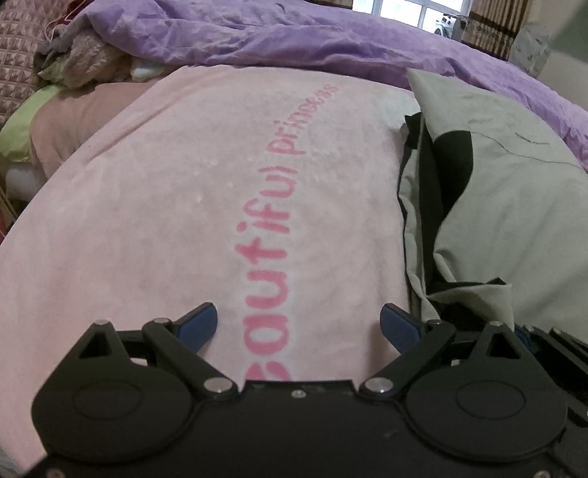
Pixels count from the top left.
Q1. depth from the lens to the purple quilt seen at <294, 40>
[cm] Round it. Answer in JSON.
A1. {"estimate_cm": 37}

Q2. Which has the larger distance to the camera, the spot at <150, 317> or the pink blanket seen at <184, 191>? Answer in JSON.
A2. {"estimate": "pink blanket seen at <184, 191>"}

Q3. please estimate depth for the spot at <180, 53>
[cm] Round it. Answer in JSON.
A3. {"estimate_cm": 38}

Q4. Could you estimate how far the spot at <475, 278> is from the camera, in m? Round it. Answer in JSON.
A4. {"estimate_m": 0.14}

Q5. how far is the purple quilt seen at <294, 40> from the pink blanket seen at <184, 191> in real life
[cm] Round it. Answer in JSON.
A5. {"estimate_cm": 34}

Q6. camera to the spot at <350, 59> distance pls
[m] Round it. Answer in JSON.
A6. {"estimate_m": 0.37}

